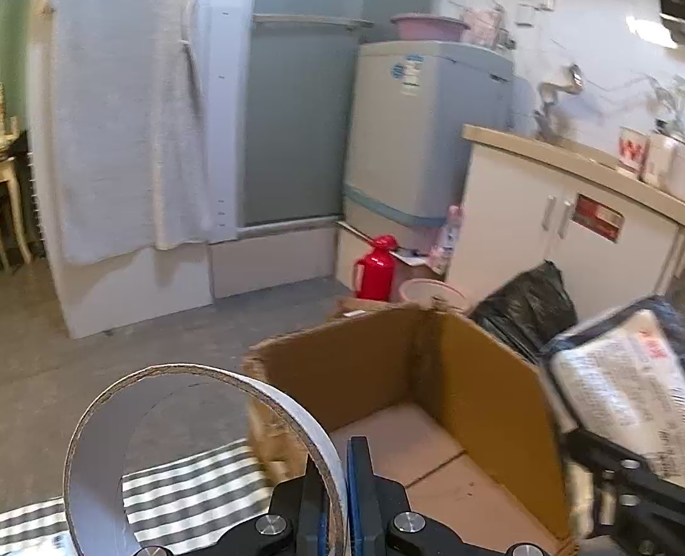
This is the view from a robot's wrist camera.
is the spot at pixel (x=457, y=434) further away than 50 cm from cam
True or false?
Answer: False.
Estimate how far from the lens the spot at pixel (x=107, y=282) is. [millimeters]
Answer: About 1209 mm.
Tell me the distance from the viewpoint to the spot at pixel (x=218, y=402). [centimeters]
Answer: About 102.8 cm.
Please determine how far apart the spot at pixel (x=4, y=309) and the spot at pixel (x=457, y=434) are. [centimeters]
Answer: About 204.5 cm.
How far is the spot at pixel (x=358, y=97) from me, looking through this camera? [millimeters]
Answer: About 1415 mm.
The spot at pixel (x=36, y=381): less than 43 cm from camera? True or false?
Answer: False.
